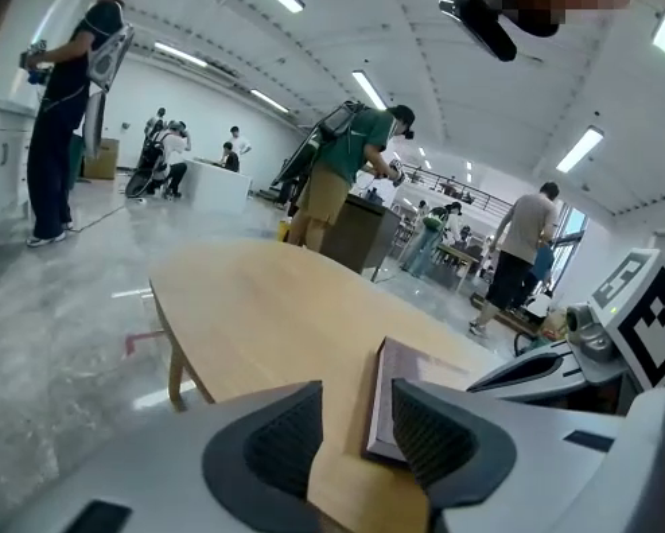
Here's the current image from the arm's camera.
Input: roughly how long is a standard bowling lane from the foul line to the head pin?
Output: it's about 18 metres, or 60 feet, long.
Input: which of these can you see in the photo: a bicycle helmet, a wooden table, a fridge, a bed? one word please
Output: table
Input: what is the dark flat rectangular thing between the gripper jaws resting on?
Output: on the wooden table
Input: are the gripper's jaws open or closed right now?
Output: the gripper's jaws are open.
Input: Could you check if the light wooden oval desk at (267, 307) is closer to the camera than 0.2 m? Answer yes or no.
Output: no
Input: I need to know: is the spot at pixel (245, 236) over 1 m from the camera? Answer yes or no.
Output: yes
